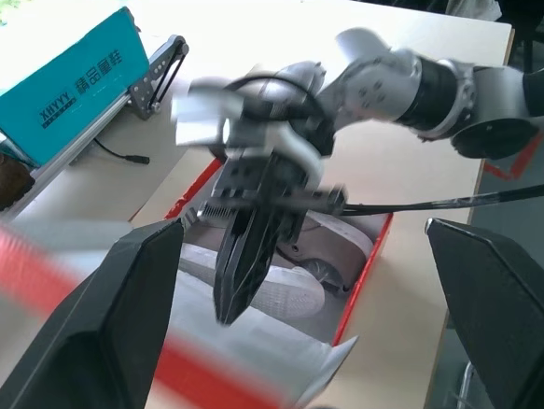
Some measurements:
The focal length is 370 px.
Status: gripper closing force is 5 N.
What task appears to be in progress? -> Packing or handling a box of shoes.
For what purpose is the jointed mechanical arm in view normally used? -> Moving and manipulating objects.
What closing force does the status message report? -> 5 N.
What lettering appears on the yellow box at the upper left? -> The box is teal, not yellow.
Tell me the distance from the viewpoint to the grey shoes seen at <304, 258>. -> 359 millimetres
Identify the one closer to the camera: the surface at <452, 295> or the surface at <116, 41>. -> The surface at <452, 295>
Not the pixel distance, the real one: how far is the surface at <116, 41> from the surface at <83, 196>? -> 214 millimetres
